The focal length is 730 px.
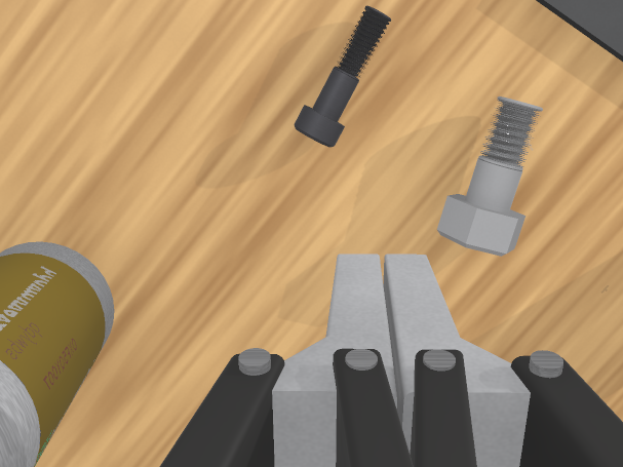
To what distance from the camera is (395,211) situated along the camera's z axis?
0.857 feet

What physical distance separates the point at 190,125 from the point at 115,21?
0.041 meters

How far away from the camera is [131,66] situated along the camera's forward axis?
0.801ft

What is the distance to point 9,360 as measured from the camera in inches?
7.02

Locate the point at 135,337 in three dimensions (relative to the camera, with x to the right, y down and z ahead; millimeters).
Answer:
(-64, 38, 267)

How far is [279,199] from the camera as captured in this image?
25.8 centimetres

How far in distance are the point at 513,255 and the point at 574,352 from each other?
4.7 centimetres

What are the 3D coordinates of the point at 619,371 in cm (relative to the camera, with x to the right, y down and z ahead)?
(12.0, 5.3, 28.1)

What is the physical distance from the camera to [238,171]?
0.255 meters

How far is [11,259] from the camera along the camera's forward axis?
0.236 metres

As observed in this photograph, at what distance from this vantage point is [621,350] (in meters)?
0.279

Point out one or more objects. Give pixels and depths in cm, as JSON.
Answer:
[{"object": "bolt", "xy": [342, 81], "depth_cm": 23.7}]

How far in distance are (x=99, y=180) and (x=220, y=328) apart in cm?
6.9

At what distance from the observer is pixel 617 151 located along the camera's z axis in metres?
0.260

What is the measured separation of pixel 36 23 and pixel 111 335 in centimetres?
11.1
